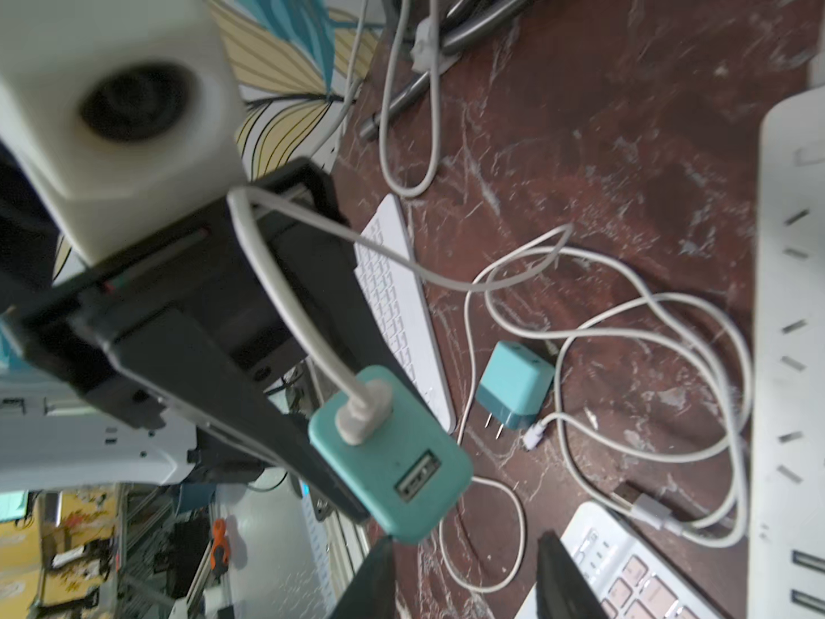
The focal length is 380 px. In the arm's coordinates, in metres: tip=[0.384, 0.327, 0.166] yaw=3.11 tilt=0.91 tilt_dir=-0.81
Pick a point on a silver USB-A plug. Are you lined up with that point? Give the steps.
Silver USB-A plug: pixel (650, 506)
Where the gripper would land if lowered vertically: (661, 462)
Error right in the image ≈ -0.005 m
Error up in the image ≈ -0.021 m
Image right, in the arm's axes = (cos(yaw), sin(yaw)) = (cos(3.11), sin(3.11)) = (-1.000, 0.032)
Image up, in the arm's axes = (-sin(yaw), cos(yaw)) = (-0.032, -1.000)
Move = error right * image right + error up * image up = -0.005 * (-1.000, 0.032) + (-0.021) * (-0.032, -1.000) = (0.006, 0.021) m
Goal = tip + move = (0.384, 0.327) + (0.006, 0.021) = (0.390, 0.348) m
Length of the move = sqrt(0.006^2 + 0.021^2) = 0.022 m
Lined up (within 0.02 m)? 0.022 >= 0.02, so no
